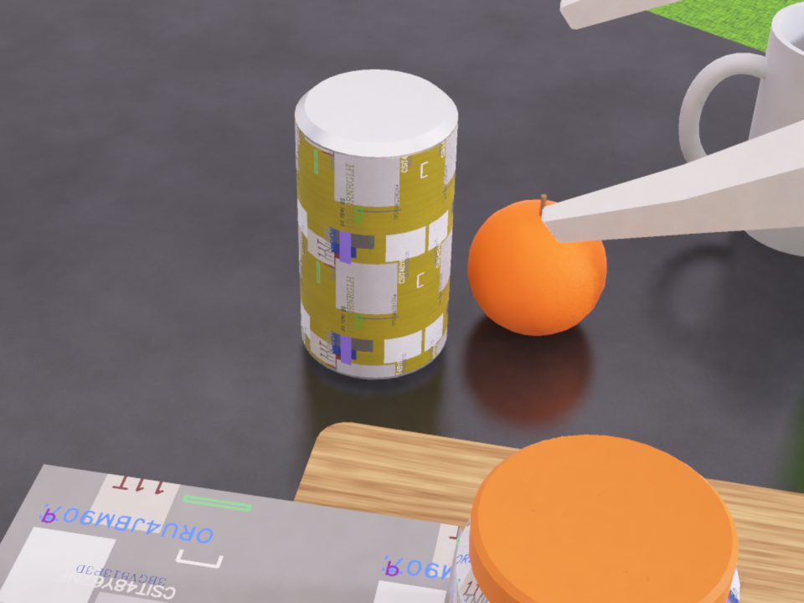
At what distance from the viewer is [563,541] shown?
0.399 meters

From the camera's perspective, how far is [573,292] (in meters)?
0.607

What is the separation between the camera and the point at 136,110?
792 mm

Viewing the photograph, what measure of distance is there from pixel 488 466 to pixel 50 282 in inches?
9.27

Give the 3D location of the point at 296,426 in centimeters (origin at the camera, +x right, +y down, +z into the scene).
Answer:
(-4.5, 5.3, 59.0)

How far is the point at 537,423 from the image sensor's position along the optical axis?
594 millimetres

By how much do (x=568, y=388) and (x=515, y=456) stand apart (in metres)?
0.191

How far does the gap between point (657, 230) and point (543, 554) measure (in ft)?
0.323

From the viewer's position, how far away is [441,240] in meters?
0.582

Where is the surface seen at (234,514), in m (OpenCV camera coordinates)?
(-0.062, 0.079, 0.518)

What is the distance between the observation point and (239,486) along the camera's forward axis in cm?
56.2

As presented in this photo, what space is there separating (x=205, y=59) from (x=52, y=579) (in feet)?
1.396

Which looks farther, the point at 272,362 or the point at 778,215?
the point at 272,362

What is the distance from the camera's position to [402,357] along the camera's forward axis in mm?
604

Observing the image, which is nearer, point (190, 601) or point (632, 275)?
point (190, 601)

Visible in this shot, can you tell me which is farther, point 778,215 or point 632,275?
point 632,275

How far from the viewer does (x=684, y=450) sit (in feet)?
1.914
